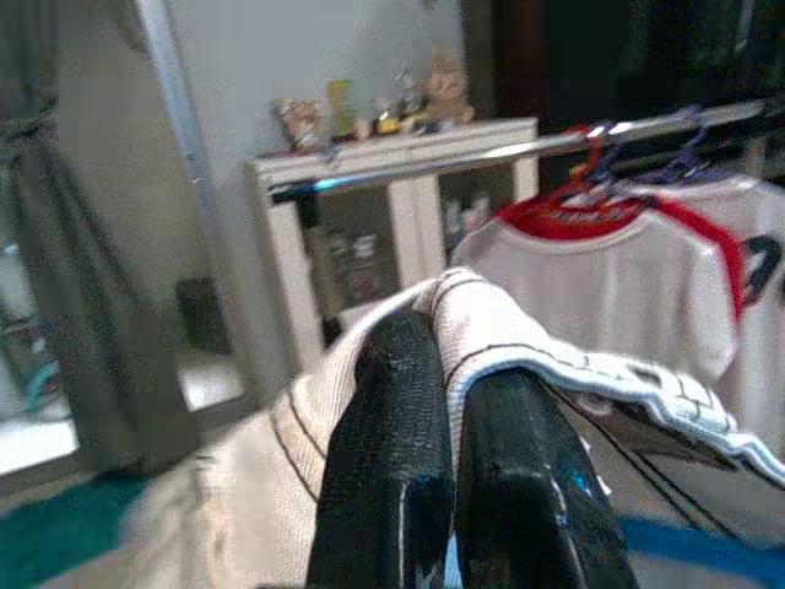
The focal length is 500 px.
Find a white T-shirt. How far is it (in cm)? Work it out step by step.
Location: (642, 291)
Endpoints: (467, 237), (733, 311)
Size in the image = √((733 − 467)² + (311 − 237)²) = 276 px
Physical size ≈ 35.6 cm
Distance = focal length × physical size / size in the image = 500 × 35.6 / 276 = 64.5 cm
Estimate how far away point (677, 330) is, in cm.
65.2
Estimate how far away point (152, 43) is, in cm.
102.0
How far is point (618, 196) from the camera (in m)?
0.670
